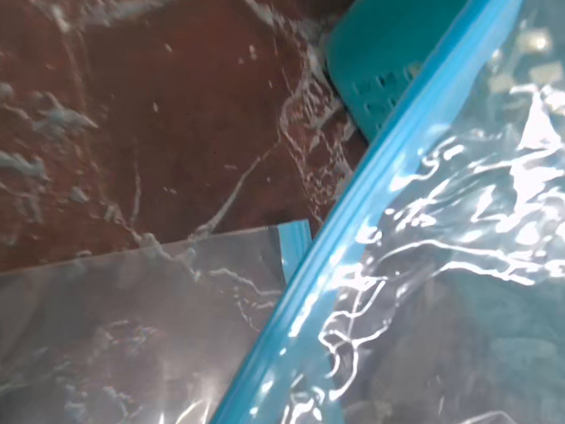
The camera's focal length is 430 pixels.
The distance from the camera to point (211,106) is 16.2 centimeters.
By my estimate, point (268,33) is 18.5 centimeters from the camera.
Point (308,121) lies at roughly 19.6 centimeters from the camera.
The distance between the lens and point (309,134) is 19.5 centimeters.
Point (338,8) appears at a camera distance of 21.6 centimeters.
The distance of point (61,381) from point (211,106) is about 10.1 centimeters.
